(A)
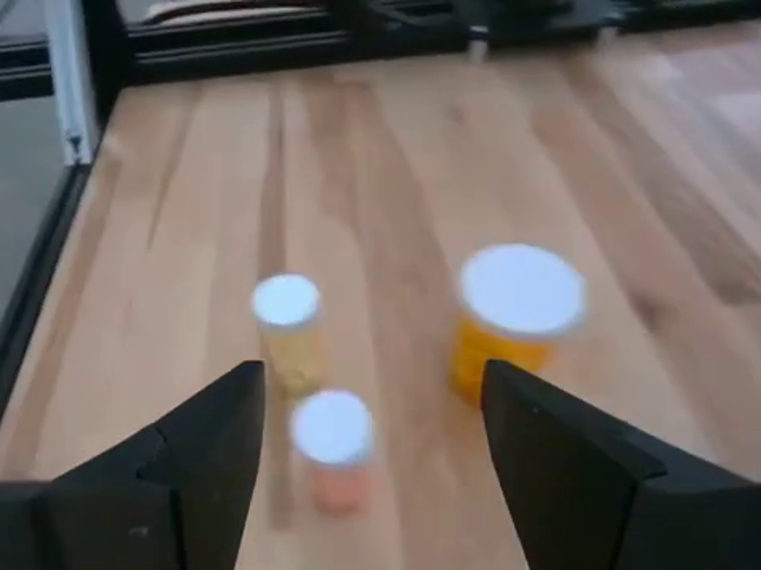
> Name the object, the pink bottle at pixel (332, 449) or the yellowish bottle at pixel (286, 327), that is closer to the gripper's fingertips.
The pink bottle
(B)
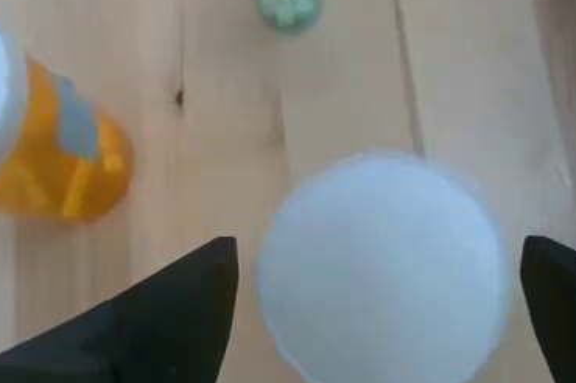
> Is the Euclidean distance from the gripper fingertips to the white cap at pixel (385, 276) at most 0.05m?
Yes
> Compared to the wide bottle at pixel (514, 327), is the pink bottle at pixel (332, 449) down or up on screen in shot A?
Down
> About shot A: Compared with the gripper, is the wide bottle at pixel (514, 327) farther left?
No
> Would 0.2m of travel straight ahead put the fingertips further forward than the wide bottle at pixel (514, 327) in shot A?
Yes
